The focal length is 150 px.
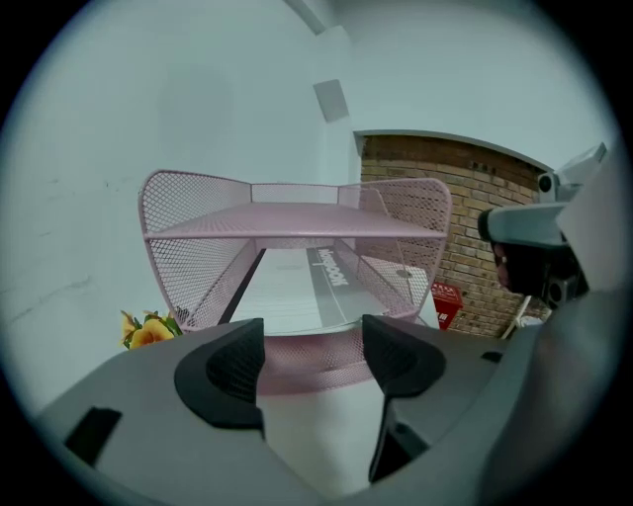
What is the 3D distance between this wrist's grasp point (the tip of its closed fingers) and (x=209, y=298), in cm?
12.0

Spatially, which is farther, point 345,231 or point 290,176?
point 290,176

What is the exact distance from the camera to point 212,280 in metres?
0.148

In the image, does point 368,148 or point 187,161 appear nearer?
point 187,161

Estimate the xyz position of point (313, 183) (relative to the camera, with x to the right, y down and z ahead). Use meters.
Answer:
(-0.005, -0.348, 0.734)

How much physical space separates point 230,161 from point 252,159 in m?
0.081

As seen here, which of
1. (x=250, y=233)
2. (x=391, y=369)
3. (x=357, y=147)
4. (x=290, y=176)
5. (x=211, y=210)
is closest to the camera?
(x=391, y=369)

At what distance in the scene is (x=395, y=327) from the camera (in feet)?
0.213

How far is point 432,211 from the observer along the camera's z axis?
0.348ft

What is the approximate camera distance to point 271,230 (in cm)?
9.2

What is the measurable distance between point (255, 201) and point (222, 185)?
0.579ft

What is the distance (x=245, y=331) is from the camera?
0.068 m

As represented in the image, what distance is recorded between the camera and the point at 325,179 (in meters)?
0.797

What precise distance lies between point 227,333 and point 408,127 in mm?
972

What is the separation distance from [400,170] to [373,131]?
0.894 ft

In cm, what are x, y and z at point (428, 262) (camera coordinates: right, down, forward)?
(10.0, 1.1, 11.1)

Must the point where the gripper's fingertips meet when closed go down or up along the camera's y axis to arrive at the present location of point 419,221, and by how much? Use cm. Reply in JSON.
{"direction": "up", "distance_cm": 8.0}

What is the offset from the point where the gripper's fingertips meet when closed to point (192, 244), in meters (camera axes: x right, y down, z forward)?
(-0.119, -0.059, 0.004)

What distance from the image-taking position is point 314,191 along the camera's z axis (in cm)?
36.2

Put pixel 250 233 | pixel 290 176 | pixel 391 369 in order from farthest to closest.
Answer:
pixel 290 176 > pixel 250 233 > pixel 391 369

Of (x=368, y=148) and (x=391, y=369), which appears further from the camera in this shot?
(x=368, y=148)

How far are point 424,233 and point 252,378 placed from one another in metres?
0.147

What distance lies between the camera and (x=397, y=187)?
0.151 meters

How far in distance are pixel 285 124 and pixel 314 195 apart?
1.294 ft

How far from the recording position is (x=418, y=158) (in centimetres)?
67.7

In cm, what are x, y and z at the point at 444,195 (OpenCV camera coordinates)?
(10.4, -4.4, 9.2)

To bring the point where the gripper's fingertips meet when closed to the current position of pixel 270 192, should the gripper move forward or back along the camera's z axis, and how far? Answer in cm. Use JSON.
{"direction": "forward", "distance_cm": 23.9}
